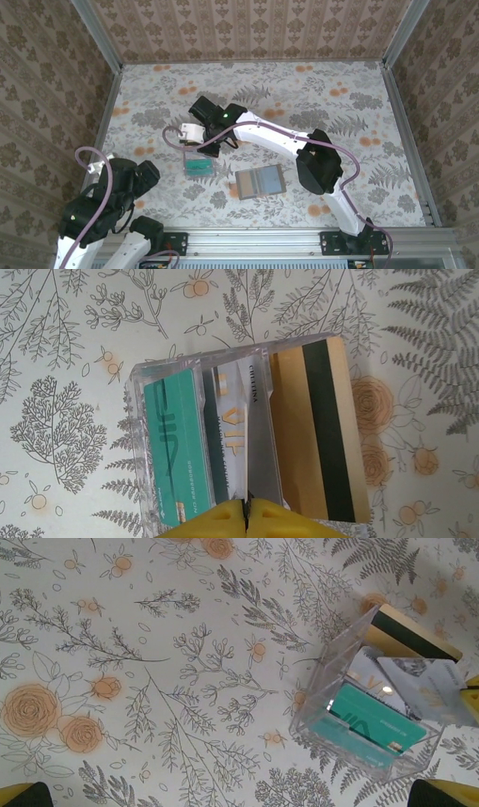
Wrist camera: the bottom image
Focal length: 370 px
Question: What depth would a depth sensor at the camera report for the tray @ (325,685) in centimeters? Number only.
Answer: 30.7

Question: Exercise: find the lateral displacement from the fingertips to the tray @ (325,685). Report lengths in centimeters.
Answer: right by 8.4

